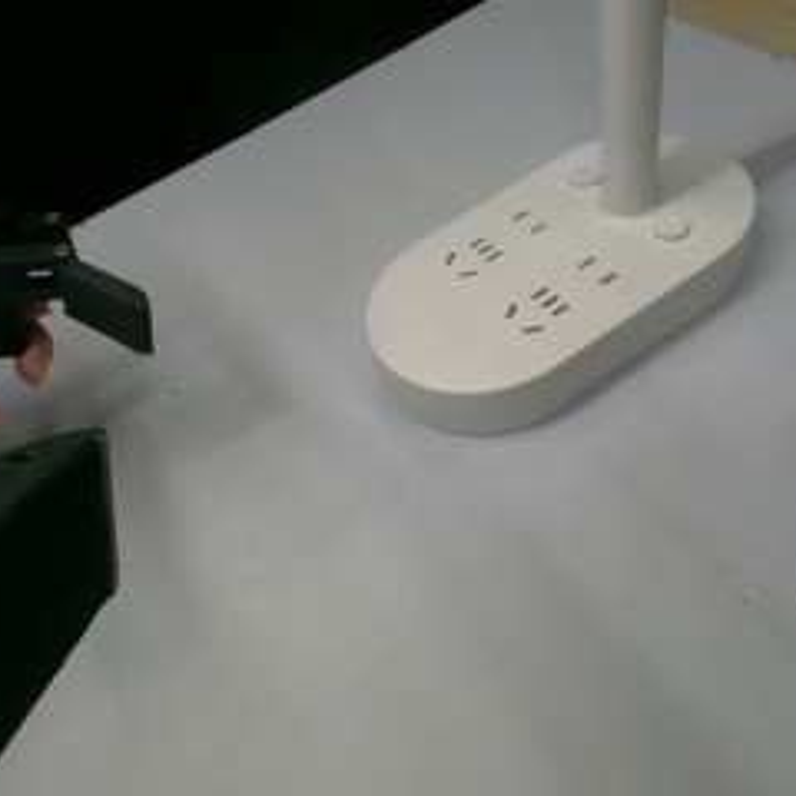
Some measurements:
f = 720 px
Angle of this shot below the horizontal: 50 deg
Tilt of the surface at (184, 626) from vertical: 90 deg
